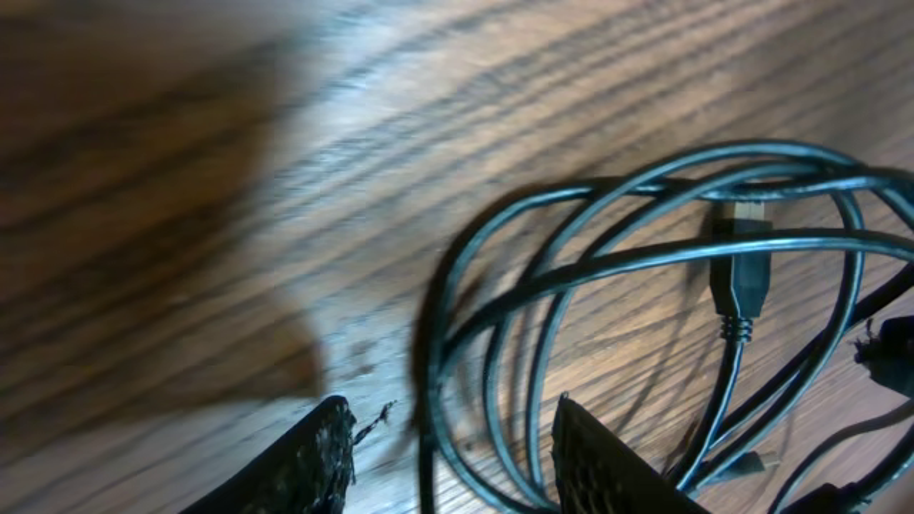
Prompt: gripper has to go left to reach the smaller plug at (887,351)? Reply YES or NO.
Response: NO.

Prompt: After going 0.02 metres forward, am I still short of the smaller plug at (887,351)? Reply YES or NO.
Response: YES.

